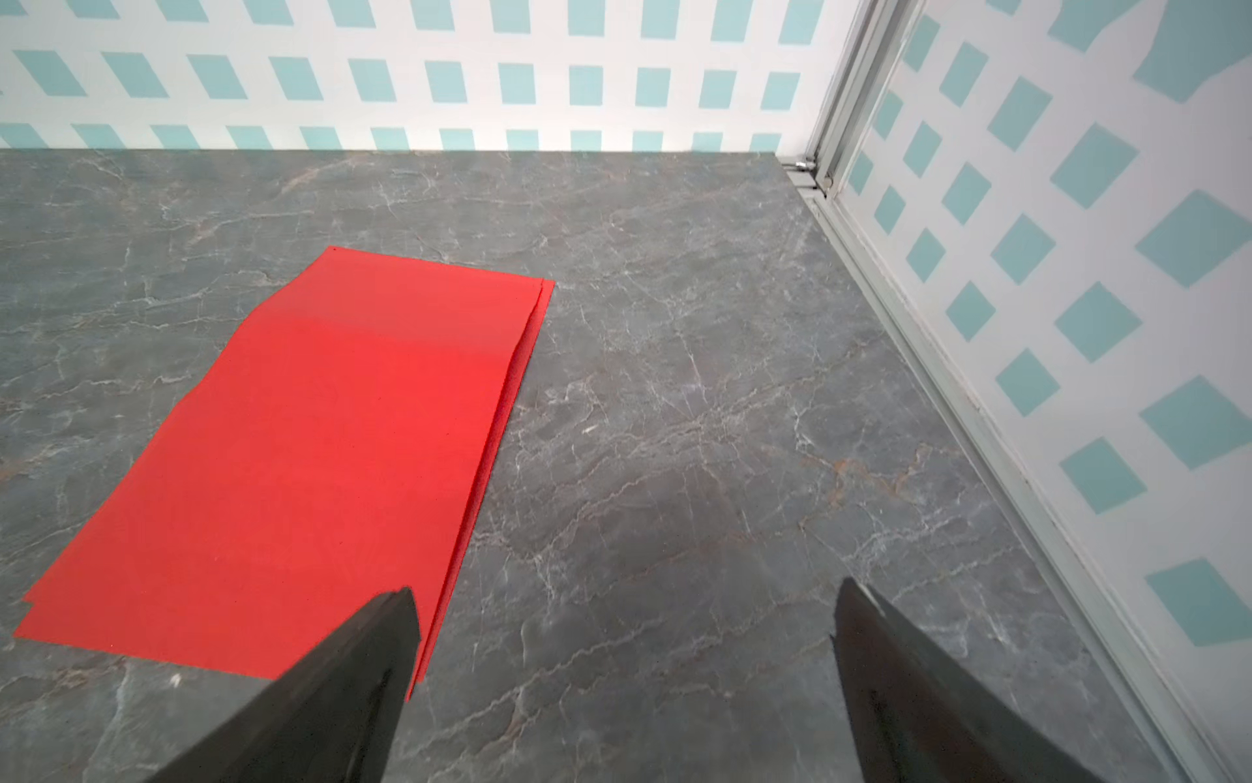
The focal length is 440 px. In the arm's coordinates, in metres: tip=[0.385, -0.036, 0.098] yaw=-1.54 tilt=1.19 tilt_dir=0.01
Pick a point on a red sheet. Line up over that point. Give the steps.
Red sheet: at (297, 498)
Spot straight below the gripper: (605, 698)
Gap right in the image ≈ -0.141 m
Gap up in the image ≈ 0.066 m
Image right, in the arm's axes = (cos(yaw), sin(yaw)) = (cos(-1.54), sin(-1.54)) = (0.031, -1.000)
Image up, in the arm's axes = (-sin(yaw), cos(yaw)) = (1.000, 0.031)
Move = gap right · image right + gap up · image up = -0.141 · (0.031, -1.000) + 0.066 · (1.000, 0.031) = (0.062, 0.143) m
New position = tip + move = (0.385, -0.036) + (0.062, 0.143) = (0.447, 0.107) m
Distance to move = √(0.062² + 0.143²) = 0.156 m
Lined up before the move (within 0.02 m)? 0.156 ≥ 0.02, so no
